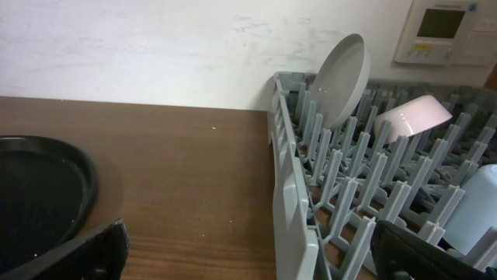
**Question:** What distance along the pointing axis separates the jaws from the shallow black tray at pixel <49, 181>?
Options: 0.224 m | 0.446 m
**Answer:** 0.224 m

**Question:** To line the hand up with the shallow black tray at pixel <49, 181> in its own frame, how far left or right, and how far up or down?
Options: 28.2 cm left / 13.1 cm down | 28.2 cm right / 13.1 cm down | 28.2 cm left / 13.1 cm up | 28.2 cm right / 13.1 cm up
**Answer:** 28.2 cm left / 13.1 cm down

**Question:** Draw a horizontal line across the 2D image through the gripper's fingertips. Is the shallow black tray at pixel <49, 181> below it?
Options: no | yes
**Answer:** no

